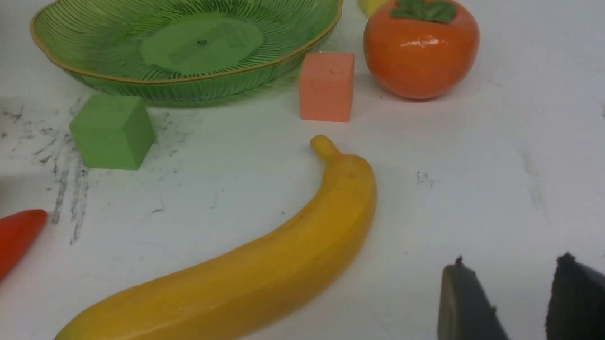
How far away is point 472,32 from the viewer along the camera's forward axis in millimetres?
335

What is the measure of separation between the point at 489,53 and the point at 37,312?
0.361 meters

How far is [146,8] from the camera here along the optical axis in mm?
484

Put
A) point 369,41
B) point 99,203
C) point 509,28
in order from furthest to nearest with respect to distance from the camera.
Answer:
point 509,28, point 369,41, point 99,203

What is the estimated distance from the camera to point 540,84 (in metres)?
0.373

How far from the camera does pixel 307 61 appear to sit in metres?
0.349

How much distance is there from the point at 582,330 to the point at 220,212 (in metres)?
0.226

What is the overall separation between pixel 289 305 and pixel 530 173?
0.566 feet

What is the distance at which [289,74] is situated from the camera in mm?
402

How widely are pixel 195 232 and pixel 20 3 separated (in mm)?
394

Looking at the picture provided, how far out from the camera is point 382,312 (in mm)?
243

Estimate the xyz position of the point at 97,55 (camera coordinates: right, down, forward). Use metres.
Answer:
(-0.170, -0.095, 0.430)

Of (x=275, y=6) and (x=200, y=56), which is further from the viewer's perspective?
(x=275, y=6)

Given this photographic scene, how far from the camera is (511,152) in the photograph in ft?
1.054

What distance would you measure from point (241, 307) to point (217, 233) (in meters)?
0.073

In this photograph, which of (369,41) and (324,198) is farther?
(369,41)

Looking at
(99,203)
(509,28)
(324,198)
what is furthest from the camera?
(509,28)

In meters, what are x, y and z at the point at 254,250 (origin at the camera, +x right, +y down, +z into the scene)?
(-0.022, 0.037, 0.234)

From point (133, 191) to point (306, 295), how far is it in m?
0.140

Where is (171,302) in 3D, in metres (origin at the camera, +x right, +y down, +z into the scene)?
(-0.056, 0.057, 0.218)

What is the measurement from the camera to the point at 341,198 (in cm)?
25.6

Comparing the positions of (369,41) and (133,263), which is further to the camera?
(369,41)

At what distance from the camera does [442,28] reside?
327 mm
